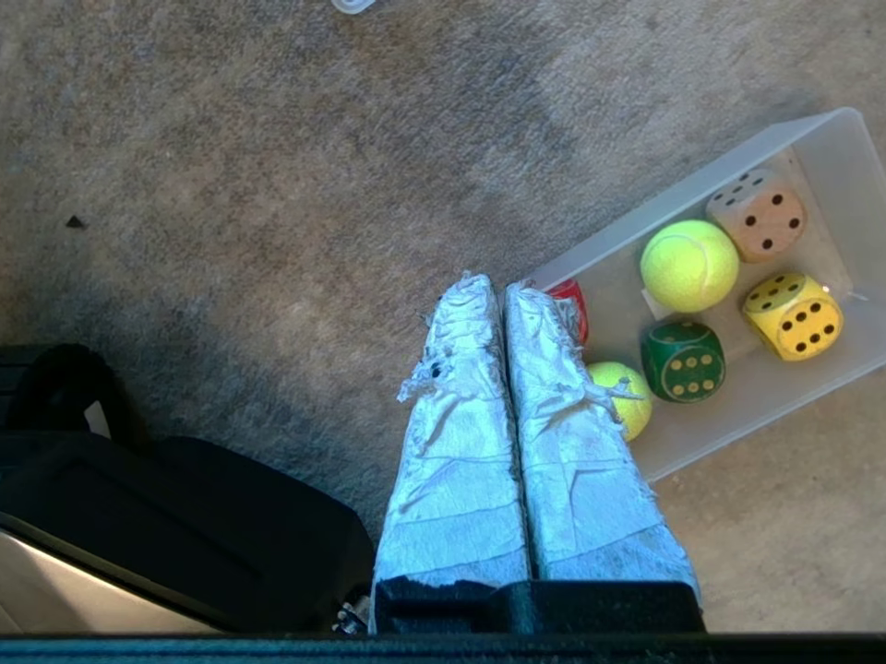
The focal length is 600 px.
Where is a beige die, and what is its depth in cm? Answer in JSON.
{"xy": [757, 213], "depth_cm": 39.2}
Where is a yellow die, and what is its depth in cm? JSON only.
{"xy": [793, 314], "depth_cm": 41.7}
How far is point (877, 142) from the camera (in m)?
0.418
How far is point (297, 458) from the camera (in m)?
0.532
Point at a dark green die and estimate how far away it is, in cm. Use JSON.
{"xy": [682, 360], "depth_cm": 42.9}
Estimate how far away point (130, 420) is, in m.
0.519
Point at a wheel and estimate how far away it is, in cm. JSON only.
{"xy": [29, 386], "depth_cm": 40.8}
